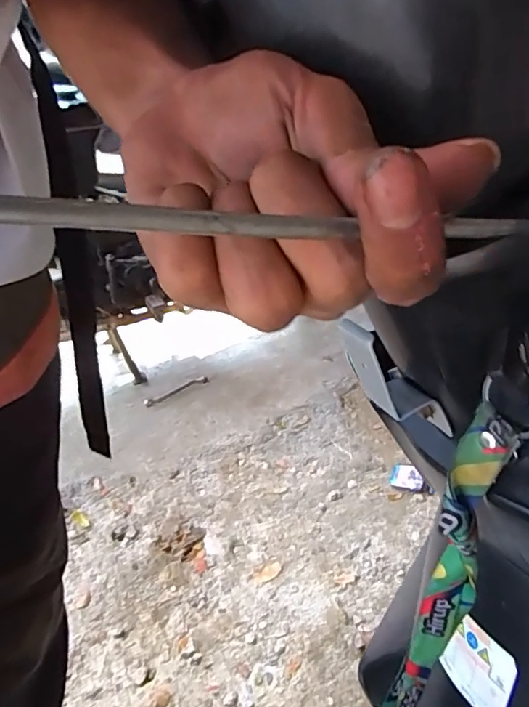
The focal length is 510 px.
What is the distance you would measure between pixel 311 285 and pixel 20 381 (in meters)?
0.371

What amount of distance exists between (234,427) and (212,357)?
347 mm

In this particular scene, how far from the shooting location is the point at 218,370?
1.513 metres

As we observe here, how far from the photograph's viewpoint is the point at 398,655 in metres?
0.511

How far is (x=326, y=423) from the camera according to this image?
1285 millimetres

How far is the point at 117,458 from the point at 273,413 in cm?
38.7

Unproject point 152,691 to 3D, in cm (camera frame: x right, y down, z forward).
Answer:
(-17.8, 54.2, 81.6)

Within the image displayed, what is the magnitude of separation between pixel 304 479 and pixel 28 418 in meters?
0.780

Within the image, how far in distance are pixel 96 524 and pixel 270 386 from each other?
1.805ft

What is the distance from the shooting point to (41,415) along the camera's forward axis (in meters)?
0.482

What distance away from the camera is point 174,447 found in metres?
1.252

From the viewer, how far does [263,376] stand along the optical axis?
1453 millimetres

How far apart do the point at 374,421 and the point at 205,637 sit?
0.657 meters

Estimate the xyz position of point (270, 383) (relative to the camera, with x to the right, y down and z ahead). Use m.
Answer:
(0.020, 0.085, 1.419)

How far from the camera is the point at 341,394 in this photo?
1.386m

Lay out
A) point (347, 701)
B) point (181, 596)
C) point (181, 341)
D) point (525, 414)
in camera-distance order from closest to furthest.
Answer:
point (525, 414) < point (347, 701) < point (181, 596) < point (181, 341)

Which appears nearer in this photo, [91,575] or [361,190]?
[361,190]

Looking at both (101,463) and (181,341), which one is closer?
(101,463)

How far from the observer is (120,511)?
3.653ft

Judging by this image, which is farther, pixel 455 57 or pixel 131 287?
pixel 131 287

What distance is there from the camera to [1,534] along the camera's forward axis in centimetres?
47.3

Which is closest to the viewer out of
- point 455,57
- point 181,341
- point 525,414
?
point 455,57

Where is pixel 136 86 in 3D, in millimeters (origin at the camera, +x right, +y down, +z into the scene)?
(-48, -102, 208)
